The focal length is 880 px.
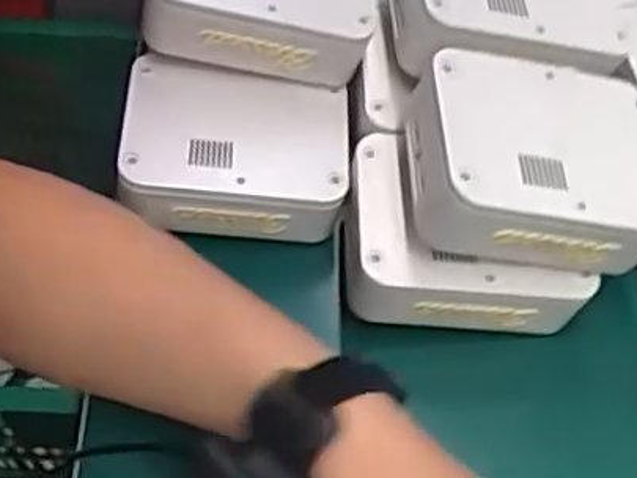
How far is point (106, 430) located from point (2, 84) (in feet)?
2.374

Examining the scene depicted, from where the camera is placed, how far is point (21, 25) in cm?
101.1

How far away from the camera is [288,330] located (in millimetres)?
382

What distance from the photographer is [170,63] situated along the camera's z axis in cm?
50.9

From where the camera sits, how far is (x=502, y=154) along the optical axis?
17.95 inches

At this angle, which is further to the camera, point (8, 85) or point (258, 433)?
point (8, 85)

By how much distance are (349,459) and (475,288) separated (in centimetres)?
15.8

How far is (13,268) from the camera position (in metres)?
0.404

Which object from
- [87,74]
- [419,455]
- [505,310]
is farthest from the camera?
[87,74]

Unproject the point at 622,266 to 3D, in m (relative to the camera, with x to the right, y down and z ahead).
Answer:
(0.157, 0.014, 0.455)

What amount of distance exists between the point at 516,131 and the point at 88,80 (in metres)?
0.672

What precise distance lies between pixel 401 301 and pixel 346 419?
136mm

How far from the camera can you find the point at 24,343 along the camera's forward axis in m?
0.423

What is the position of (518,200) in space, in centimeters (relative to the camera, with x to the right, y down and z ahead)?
(9.3, -1.8, 41.2)

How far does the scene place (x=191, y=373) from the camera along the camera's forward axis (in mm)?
399

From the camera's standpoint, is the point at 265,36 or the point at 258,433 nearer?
the point at 258,433

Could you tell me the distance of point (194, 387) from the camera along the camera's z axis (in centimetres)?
40.2

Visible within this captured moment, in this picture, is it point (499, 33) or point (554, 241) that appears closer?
point (554, 241)

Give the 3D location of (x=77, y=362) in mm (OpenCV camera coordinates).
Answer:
(-116, 59, 419)

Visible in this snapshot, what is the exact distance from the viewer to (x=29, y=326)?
16.37 inches

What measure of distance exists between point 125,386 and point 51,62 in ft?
2.292

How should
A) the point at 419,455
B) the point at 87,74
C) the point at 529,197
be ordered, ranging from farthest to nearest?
the point at 87,74 > the point at 529,197 > the point at 419,455

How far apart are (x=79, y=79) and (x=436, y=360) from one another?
680 millimetres
